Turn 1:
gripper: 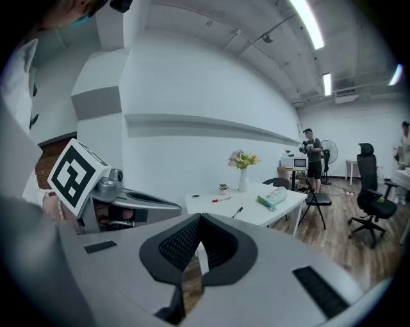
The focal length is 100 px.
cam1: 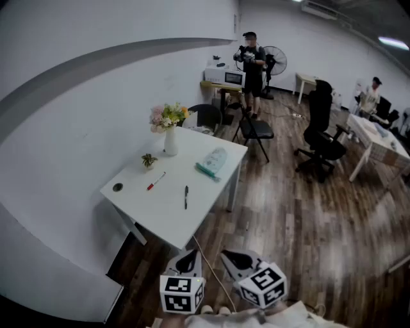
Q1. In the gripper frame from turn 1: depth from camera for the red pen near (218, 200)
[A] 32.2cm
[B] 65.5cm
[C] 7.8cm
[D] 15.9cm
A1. B

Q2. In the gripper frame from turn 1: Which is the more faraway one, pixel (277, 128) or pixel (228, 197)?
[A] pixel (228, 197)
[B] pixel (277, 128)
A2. B

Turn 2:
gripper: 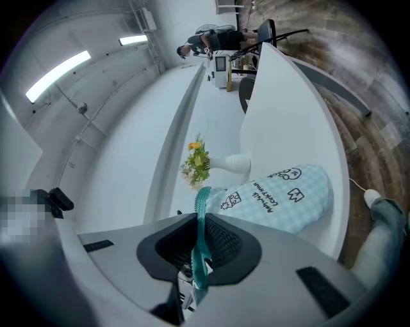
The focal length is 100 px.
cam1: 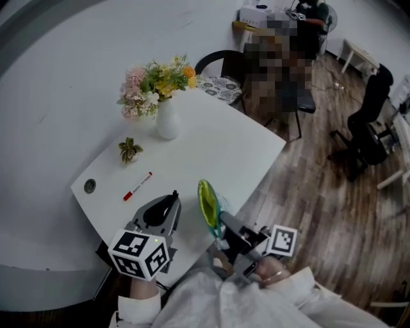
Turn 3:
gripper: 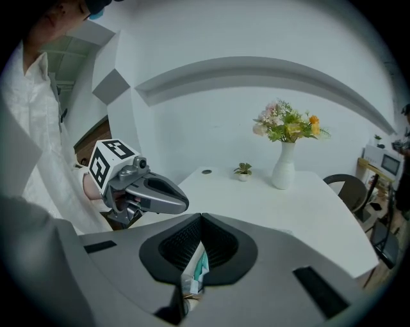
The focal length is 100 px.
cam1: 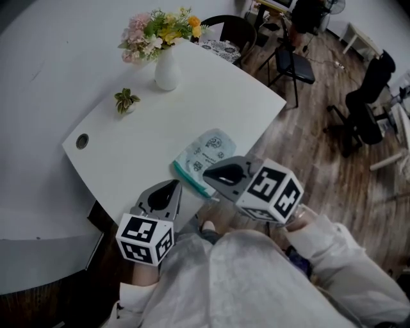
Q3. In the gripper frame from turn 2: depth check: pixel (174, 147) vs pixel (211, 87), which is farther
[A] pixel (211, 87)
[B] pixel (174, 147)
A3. A

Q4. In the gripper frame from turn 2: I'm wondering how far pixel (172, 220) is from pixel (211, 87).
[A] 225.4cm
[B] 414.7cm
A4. A

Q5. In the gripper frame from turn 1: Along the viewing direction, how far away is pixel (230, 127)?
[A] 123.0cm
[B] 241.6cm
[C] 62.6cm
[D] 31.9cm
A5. A

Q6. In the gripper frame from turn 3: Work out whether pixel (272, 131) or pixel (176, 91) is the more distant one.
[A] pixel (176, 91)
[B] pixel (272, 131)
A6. A

